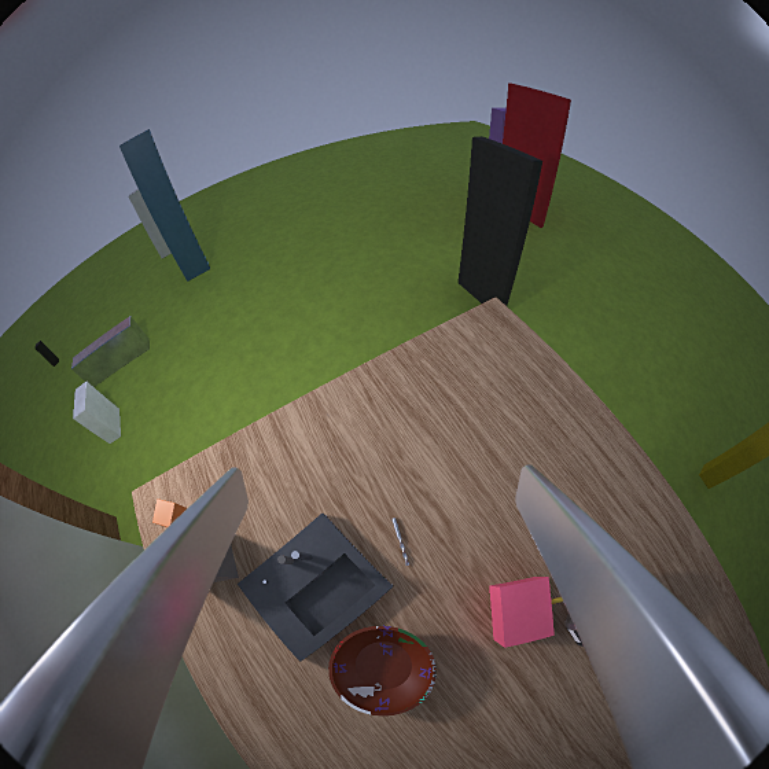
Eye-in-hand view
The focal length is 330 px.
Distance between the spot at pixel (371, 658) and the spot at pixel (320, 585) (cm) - 10 cm
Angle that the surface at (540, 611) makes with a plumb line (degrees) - 90°
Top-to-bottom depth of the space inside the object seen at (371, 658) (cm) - 3 cm
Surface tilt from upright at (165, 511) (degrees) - 89°
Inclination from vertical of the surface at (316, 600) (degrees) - 90°
